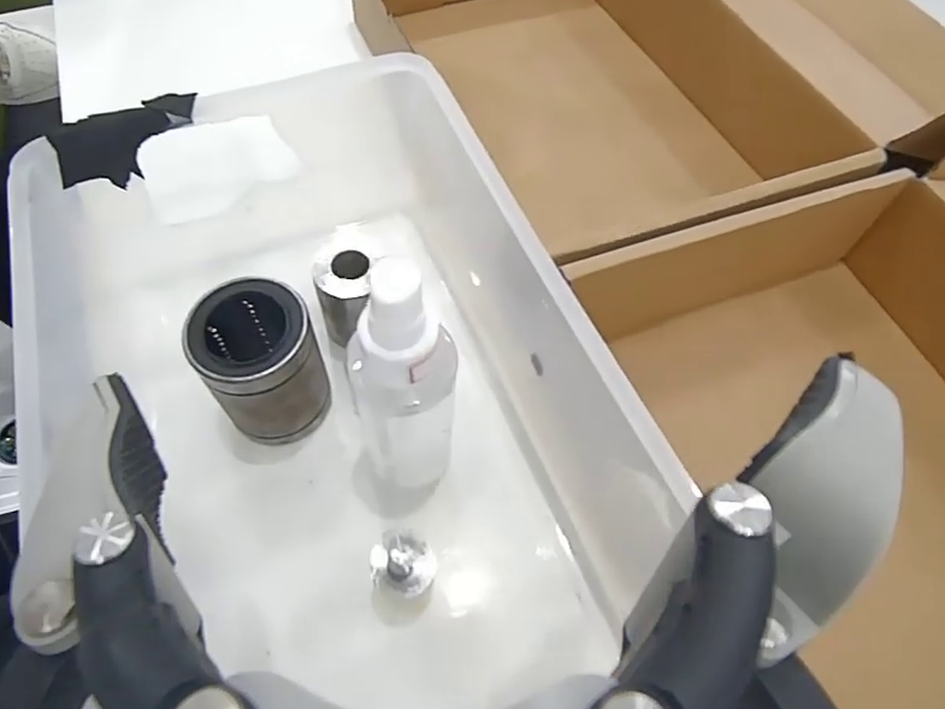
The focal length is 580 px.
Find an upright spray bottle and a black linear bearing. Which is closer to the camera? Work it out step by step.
Upright spray bottle: pixel (403, 384), depth ≈ 18.1 cm
Black linear bearing: pixel (255, 368), depth ≈ 22.3 cm
Comparison: 18.1 < 22.3
Answer: upright spray bottle
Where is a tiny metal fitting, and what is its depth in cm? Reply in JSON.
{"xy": [403, 567], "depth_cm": 21.0}
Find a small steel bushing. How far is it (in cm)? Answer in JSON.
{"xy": [342, 293], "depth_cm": 26.6}
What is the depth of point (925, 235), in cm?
29.0
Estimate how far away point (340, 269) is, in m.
0.280
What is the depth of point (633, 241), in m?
0.266
